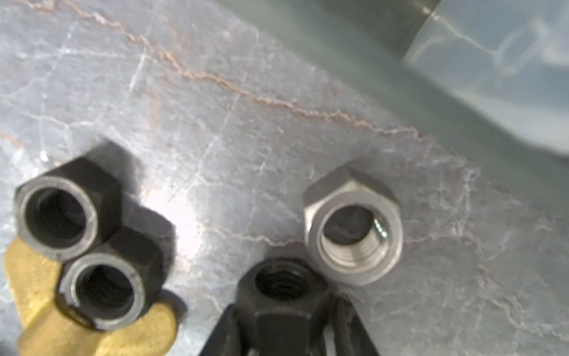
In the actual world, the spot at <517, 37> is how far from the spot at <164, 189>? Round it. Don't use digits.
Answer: ten centimetres
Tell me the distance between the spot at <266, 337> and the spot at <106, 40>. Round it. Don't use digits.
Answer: eight centimetres
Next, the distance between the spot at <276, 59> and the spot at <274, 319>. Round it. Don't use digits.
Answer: six centimetres
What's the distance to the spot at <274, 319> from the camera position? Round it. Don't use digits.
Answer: nine centimetres
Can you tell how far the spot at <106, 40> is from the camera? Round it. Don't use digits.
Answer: eight centimetres
